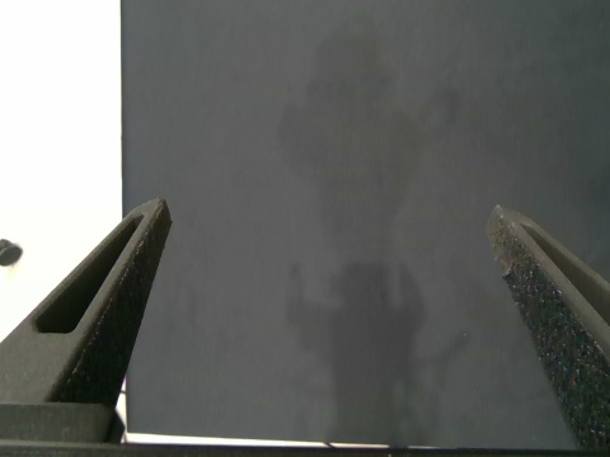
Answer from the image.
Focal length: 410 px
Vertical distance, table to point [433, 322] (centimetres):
0
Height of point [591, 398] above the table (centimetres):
34
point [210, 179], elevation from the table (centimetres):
0
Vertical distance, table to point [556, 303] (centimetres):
33
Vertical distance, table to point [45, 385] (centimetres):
37
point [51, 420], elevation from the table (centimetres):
38
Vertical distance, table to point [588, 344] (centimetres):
34
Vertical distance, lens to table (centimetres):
43
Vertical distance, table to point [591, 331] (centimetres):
34
